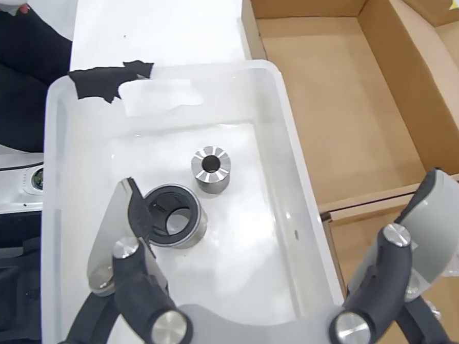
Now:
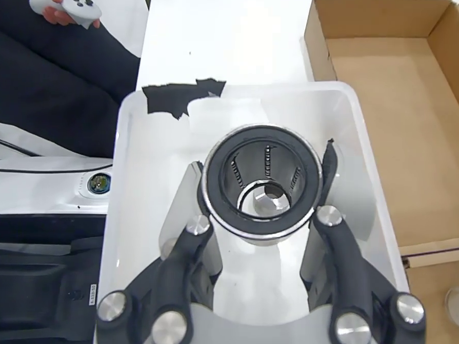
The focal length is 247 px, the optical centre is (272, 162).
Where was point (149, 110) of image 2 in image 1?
[79, 96]
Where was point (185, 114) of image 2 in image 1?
[117, 97]
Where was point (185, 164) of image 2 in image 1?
[126, 148]
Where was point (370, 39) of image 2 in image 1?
[304, 19]
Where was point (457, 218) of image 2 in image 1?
[382, 177]
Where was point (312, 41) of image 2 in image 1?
[247, 22]
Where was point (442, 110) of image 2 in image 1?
[370, 84]
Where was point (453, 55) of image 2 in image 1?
[379, 32]
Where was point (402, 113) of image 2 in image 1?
[334, 88]
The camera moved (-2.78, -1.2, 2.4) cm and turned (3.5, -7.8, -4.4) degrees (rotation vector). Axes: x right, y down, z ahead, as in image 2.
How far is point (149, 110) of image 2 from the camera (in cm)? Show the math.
Same point in image 1: (79, 96)
Lens distortion: too large to triangulate
Depth ≈ 20.7 cm
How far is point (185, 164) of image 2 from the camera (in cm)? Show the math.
Same point in image 1: (126, 148)
Lens distortion: small
Corrected for the turn = (126, 148) rotated by (-3.5, 7.8, 4.4) degrees = (169, 154)
Disparity in x = 169 − 185 = -16 px
Pixels from centre = 169 − 272 = -103 px
Depth = (focal length × move right − pixels from centre × move ahead) ÷ disparity = (247 × (-2.78) − (-103) × 2.4) ÷ (-16) = (-686.66 − (-247.2)) ÷ (-16) = -439.46 ÷ (-16) = 27.5 cm
